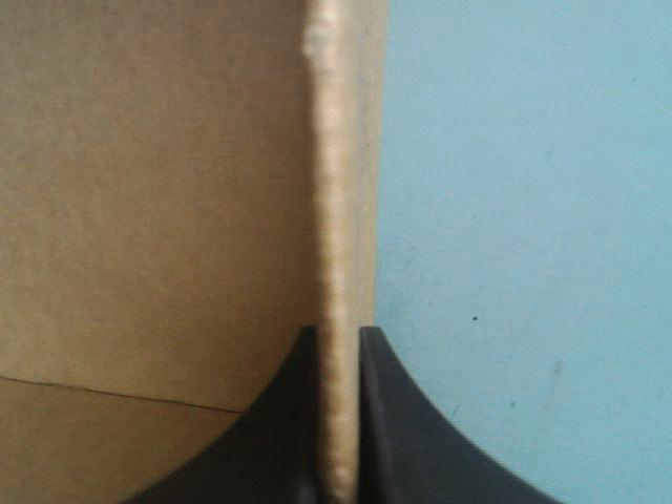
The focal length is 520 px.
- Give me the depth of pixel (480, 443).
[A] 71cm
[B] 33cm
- B
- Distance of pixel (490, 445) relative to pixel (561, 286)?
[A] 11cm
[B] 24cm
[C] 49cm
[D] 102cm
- A
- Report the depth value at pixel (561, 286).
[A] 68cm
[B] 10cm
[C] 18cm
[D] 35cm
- D
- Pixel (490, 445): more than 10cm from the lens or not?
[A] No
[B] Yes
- B
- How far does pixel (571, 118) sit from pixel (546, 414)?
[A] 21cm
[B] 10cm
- A
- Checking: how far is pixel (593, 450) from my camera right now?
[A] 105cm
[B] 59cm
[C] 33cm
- C
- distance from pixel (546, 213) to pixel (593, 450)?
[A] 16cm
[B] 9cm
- A
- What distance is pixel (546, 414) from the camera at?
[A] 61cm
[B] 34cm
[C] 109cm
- B
